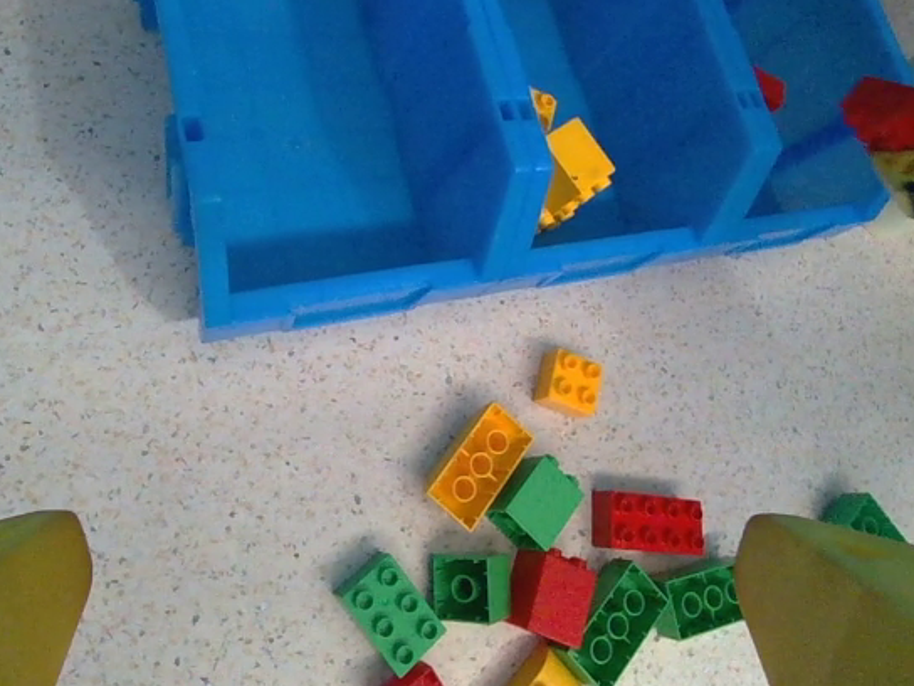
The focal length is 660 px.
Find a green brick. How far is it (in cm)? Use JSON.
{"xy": [378, 596], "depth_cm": 31.8}
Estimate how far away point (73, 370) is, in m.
0.319
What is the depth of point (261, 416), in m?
0.342
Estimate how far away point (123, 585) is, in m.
0.301
